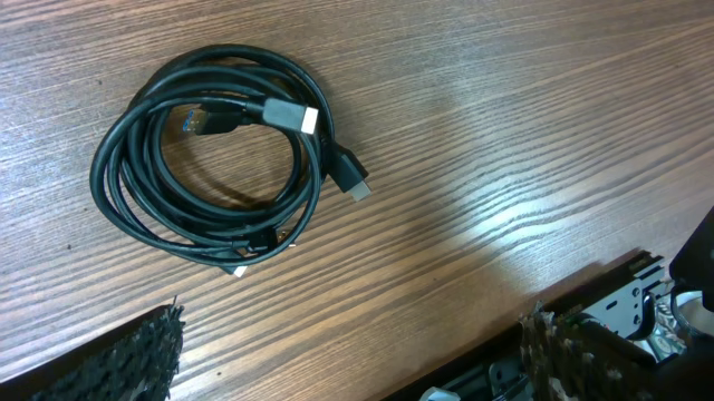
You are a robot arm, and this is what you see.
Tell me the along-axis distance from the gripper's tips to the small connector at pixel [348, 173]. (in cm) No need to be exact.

14 cm.

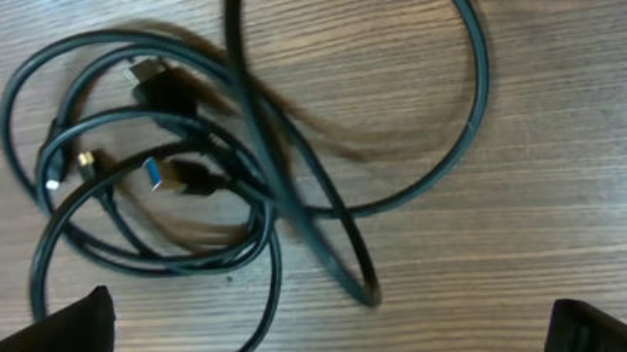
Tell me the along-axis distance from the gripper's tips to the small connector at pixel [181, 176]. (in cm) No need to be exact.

13 cm.

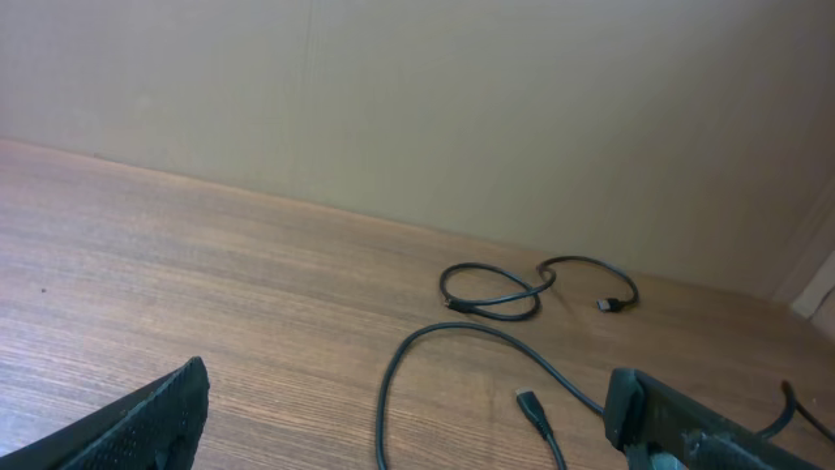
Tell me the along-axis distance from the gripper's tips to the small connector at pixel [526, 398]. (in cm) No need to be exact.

19 cm.

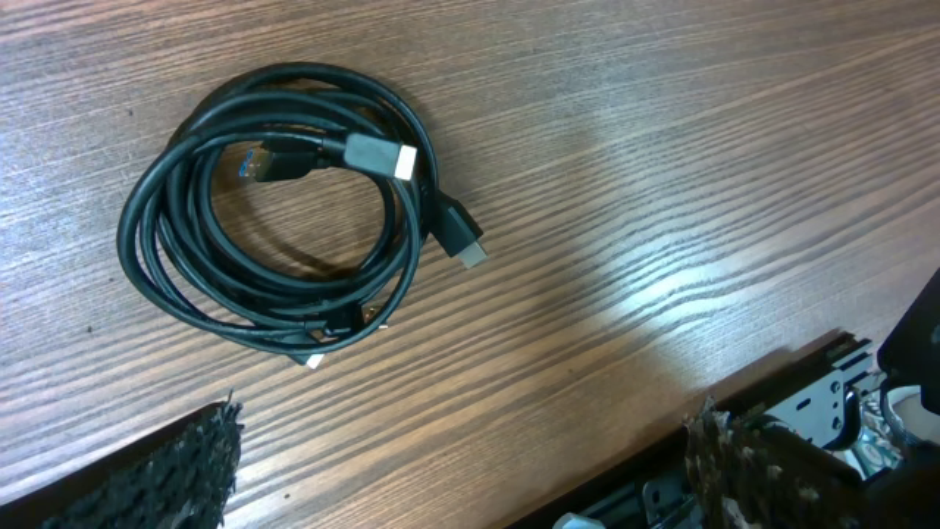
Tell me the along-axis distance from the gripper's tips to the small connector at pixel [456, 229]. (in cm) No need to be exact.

14 cm.

